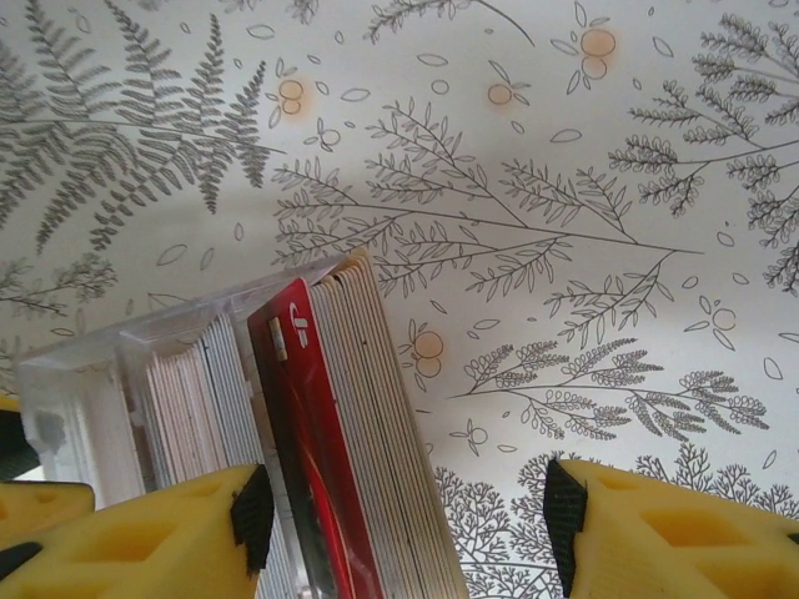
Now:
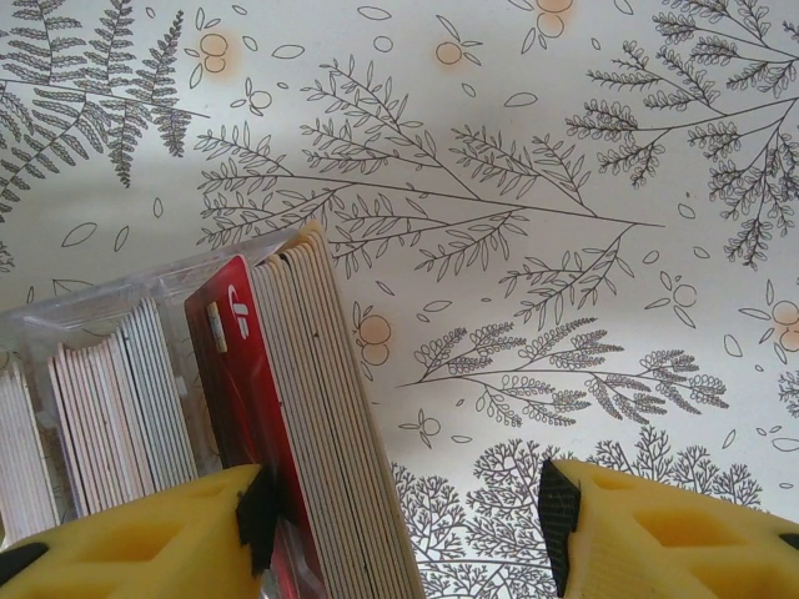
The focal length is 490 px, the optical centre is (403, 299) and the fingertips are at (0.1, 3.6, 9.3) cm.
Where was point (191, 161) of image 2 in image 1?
[269, 191]
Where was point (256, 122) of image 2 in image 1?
[326, 157]
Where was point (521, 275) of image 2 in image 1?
[565, 297]
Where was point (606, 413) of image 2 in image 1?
[646, 429]
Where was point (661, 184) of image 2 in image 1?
[700, 213]
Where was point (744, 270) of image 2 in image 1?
[784, 296]
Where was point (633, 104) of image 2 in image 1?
[673, 139]
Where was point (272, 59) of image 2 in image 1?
[341, 101]
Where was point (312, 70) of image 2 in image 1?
[376, 111]
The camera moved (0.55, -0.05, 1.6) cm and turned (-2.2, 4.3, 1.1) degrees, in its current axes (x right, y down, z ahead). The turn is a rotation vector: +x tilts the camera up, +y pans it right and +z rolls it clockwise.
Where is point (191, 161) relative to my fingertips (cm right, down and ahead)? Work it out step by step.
In image 1: (269, 191)
Lens distortion: small
With the camera's turn undone = (269, 191) rotated by (2.2, -4.3, -1.1) degrees = (225, 171)
Parallax in x = 225 − 191 = 34 px
Pixels from centre = 225 − 403 = -178 px
Depth = (focal length × move right − pixels from centre × move ahead) ÷ parallax = (490 × 0.55 − (-178) × 1.6) ÷ 34 = (269.5 − (-284.8)) ÷ 34 = 554.3 ÷ 34 = 16.3 cm
Right of the camera = (x − centre x) × depth ÷ focal length = (191 − 403) × 16.3 ÷ 490 = -7.1 cm
Down from the camera = (y − centre y) × depth ÷ focal length = (161 − 299) × 16.3 ÷ 490 = -4.6 cm
Offset = (right, down, depth) − fingertips = (-7.1, -4.6, 16.3) − (0.1, 3.6, 9.3) = (-7.2, -8.2, 7.0) cm
Would the fingertips close on that exact spot? no
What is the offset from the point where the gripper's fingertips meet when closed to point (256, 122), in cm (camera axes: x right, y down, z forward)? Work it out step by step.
In image 1: (326, 157)
Lens distortion: small
With the camera's turn undone = (326, 157) rotated by (2.2, -4.3, -1.1) degrees = (284, 136)
Parallax in x = 284 − 256 = 28 px
Pixels from centre = 284 − 403 = -119 px
Depth = (focal length × move right − pixels from centre × move ahead) ÷ parallax = (490 × 0.55 − (-119) × 1.6) ÷ 28 = (269.5 − (-190.4)) ÷ 28 = 459.9 ÷ 28 = 16.4 cm
Right of the camera = (x − centre x) × depth ÷ focal length = (256 − 403) × 16.4 ÷ 490 = -4.9 cm
Down from the camera = (y − centre y) × depth ÷ focal length = (122 − 299) × 16.4 ÷ 490 = -5.9 cm
Offset = (right, down, depth) − fingertips = (-4.9, -5.9, 16.4) − (0.1, 3.6, 9.3) = (-5.0, -9.5, 7.1) cm
Would the fingertips close on that exact spot? no
